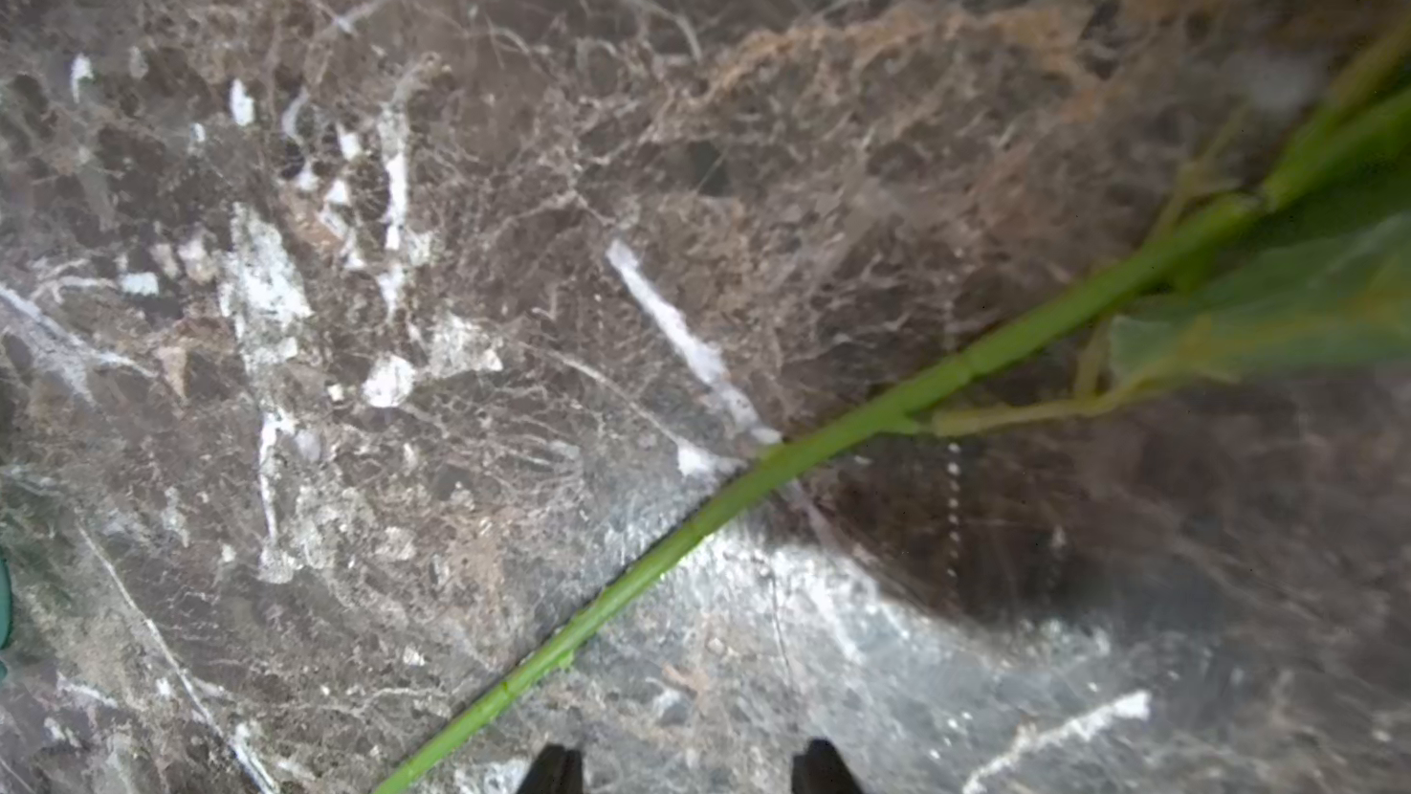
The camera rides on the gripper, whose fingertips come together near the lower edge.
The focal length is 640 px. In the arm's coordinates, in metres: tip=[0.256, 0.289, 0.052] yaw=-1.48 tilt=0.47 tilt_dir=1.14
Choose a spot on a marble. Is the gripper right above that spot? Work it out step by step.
Marble: at (361, 201)
Where the gripper would land: (761, 636)
Gap right in the image ≈ -0.094 m
Gap up in the image ≈ 0.081 m
Image right, in the arm's axes = (cos(yaw), sin(yaw)) = (cos(-1.48), sin(-1.48)) = (0.091, -0.996)
Image up, in the arm's axes = (-sin(yaw), cos(yaw)) = (0.996, 0.091)
Move = gap right × image right + gap up × image up = -0.094 × (0.091, -0.996) + 0.081 × (0.996, 0.091) = (0.072, 0.101) m
Goal = tip + move = (0.256, 0.289) + (0.072, 0.101) = (0.328, 0.390) m
Length of the move = √(0.072² + 0.101²) = 0.124 m
Lined up (within 0.02 m)? 0.124 ≥ 0.02, so no
